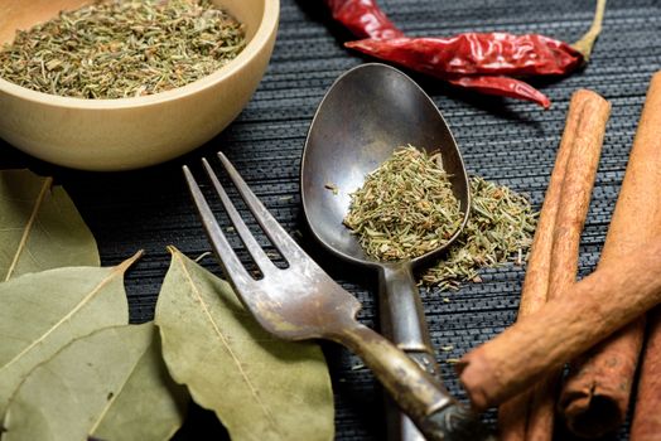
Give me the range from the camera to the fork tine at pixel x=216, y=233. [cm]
Roughly 33.7 centimeters.
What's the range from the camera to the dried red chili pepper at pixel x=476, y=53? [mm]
Looks like 421 millimeters.
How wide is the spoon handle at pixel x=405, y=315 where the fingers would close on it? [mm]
Something like 10 millimeters.
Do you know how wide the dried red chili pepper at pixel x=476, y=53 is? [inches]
I'd put it at 0.5 inches.
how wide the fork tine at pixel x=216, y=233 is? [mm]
3 millimeters or so.
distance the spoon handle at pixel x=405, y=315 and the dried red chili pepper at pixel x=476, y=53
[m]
About 0.121 meters.
